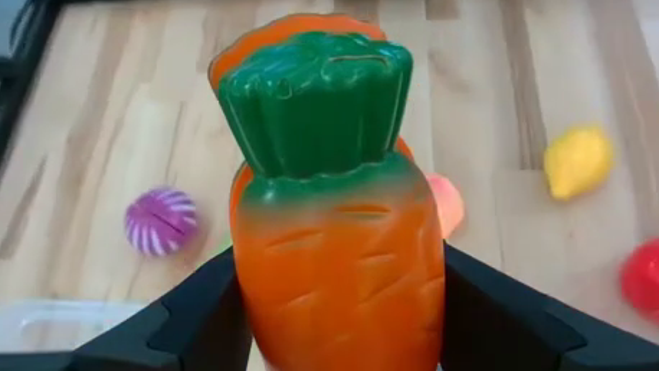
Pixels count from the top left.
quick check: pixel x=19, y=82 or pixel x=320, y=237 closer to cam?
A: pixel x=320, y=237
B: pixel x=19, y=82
A
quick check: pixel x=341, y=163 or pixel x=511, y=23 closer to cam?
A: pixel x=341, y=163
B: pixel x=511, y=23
A
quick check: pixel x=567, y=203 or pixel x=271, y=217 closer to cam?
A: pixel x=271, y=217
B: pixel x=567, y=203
A
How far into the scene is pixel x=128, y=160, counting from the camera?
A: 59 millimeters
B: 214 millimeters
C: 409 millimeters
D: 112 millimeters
C
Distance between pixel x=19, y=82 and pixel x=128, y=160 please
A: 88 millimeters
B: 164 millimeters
B
